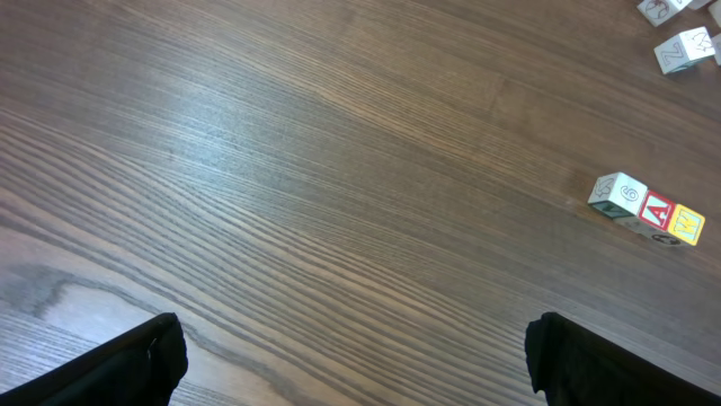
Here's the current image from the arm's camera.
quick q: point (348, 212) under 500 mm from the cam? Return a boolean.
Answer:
True
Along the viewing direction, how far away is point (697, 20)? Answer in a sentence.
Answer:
The estimated depth of point (697, 20) from the camera is 393 mm.
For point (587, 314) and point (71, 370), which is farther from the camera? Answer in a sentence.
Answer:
As for point (587, 314) and point (71, 370), the farther away is point (587, 314).
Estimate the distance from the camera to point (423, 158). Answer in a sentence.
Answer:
The depth of point (423, 158) is 347 mm.
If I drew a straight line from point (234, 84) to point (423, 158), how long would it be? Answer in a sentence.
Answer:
A straight line from point (234, 84) to point (423, 158) would be 190 mm long.
